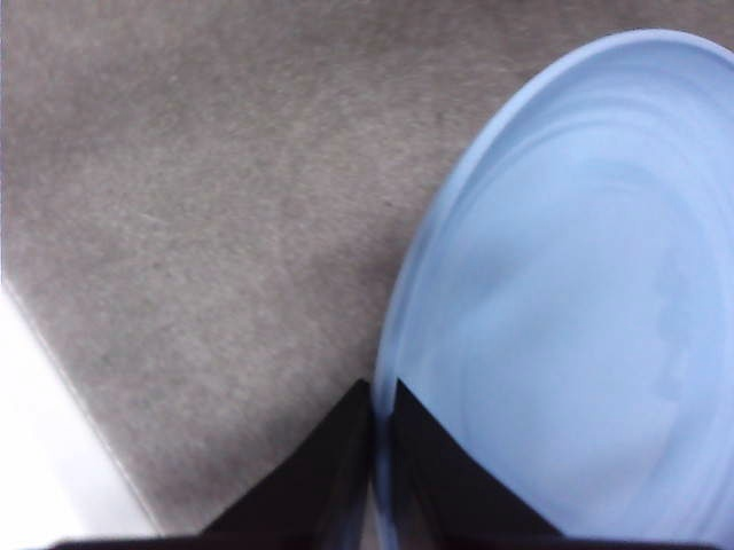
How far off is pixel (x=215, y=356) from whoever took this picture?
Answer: 15.8cm
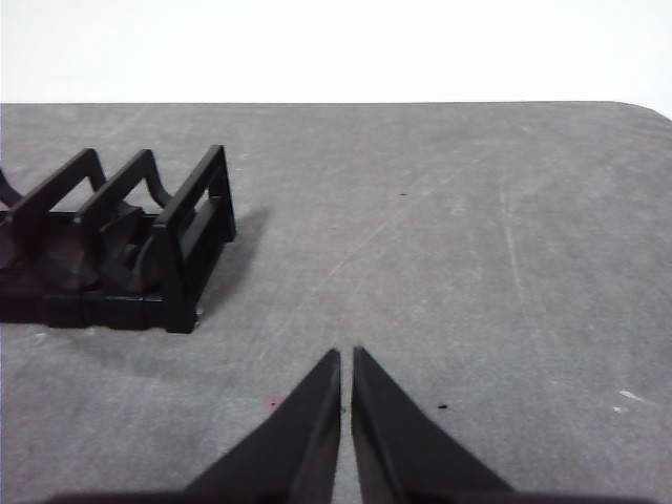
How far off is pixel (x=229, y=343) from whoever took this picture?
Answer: 28.7cm
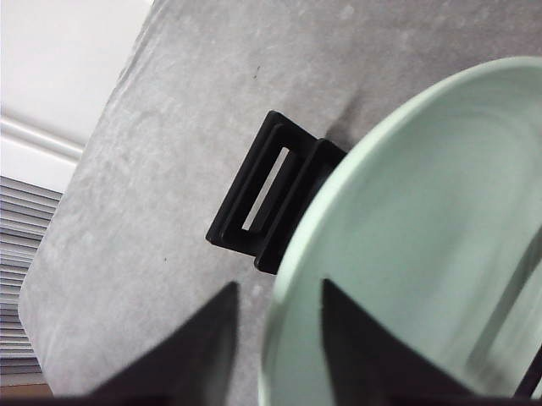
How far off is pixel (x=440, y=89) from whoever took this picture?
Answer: 11.8cm
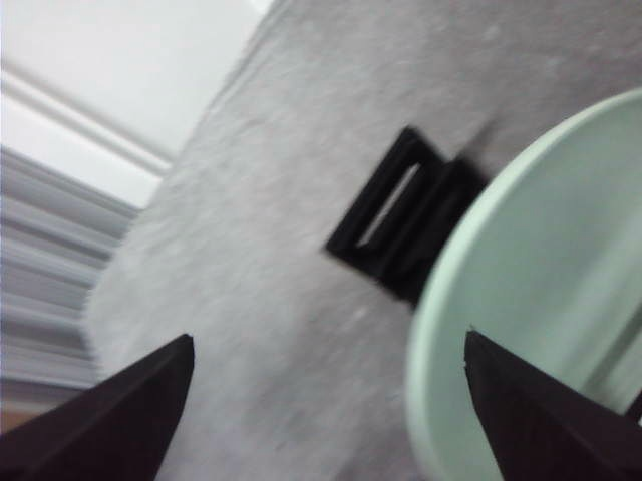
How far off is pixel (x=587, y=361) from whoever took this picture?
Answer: 23.2cm
